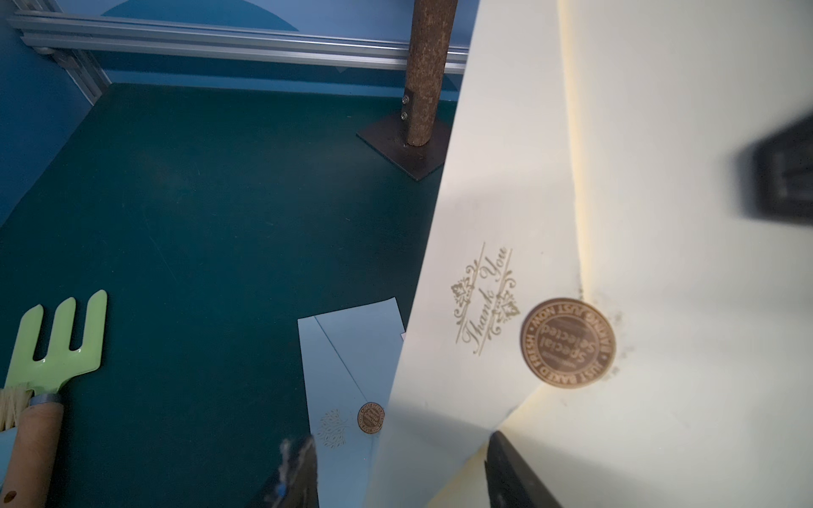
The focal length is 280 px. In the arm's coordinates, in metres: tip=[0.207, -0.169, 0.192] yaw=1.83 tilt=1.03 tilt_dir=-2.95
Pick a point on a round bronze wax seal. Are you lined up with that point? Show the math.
Round bronze wax seal: pixel (371, 413)
Where the gripper would land if lowered vertically: (379, 455)
Gap right in the image ≈ -0.008 m
Gap up in the image ≈ 0.031 m
Image right, in the arm's axes = (cos(yaw), sin(yaw)) = (cos(1.83), sin(1.83)) = (-0.256, 0.967)
Image up, in the arm's axes = (-sin(yaw), cos(yaw)) = (-0.967, -0.256)
Move = gap right × image right + gap up × image up = -0.008 × (-0.256, 0.967) + 0.031 × (-0.967, -0.256) = (-0.028, -0.016) m
Target = tip + move = (0.207, -0.169) + (-0.028, -0.016) = (0.179, -0.185) m
Length of the move = √((-0.028)² + (-0.016)²) = 0.032 m
Lined up (within 0.02 m)? 0.032 ≥ 0.02, so no
